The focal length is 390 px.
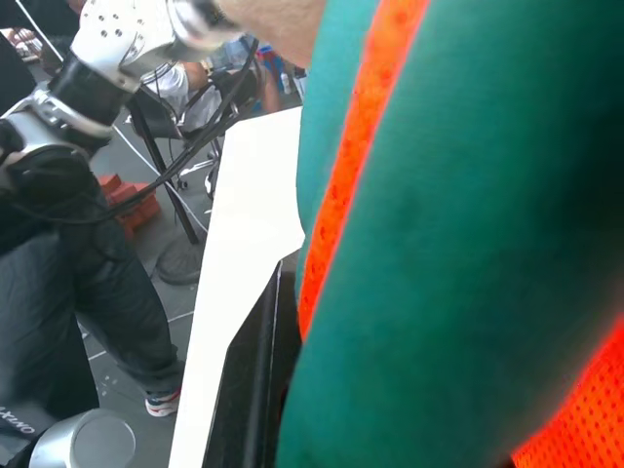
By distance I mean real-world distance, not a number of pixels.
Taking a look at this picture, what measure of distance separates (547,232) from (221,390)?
0.180 feet

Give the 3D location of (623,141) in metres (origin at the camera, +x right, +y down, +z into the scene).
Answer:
(0.041, -0.012, 0.049)

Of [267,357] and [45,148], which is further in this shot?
[45,148]

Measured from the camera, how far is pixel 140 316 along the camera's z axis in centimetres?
86.3

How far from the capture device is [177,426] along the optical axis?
0.262 metres

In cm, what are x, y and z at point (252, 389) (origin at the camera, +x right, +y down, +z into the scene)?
(-0.9, 2.5, 6.0)

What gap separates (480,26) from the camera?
0.049 meters

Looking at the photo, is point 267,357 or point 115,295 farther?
point 115,295

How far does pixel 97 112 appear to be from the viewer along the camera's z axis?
0.964 feet

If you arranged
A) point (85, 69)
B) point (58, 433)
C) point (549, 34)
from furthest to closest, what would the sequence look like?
point (58, 433), point (85, 69), point (549, 34)

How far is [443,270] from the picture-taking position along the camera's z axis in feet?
0.171

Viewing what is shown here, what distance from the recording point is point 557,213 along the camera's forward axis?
0.051 metres

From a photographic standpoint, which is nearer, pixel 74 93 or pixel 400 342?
pixel 400 342

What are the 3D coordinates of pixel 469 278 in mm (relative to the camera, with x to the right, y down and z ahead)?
(22, 6, 52)

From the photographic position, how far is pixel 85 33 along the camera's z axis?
0.266 m

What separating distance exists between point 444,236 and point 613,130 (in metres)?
0.025

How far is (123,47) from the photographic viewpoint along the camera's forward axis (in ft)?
0.877

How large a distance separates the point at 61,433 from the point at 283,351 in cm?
43.0

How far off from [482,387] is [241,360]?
3.9 cm

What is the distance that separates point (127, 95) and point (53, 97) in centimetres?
5.2

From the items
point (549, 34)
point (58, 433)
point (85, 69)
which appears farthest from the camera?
point (58, 433)

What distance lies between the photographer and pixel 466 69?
1.94 inches
